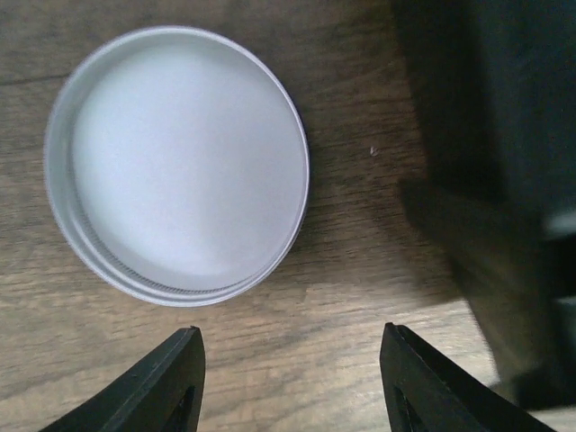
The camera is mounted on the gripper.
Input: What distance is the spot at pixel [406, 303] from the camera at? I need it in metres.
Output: 0.120 metres.
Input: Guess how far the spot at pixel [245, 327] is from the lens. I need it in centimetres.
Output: 12.7 centimetres.
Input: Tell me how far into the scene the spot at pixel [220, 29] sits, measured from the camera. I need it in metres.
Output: 0.112 metres.
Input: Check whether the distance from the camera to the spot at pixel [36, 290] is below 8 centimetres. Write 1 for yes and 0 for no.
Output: 0
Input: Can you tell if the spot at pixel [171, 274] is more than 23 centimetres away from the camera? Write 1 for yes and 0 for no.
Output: 0
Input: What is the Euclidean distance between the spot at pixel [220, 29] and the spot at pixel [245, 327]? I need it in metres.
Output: 0.101 metres.
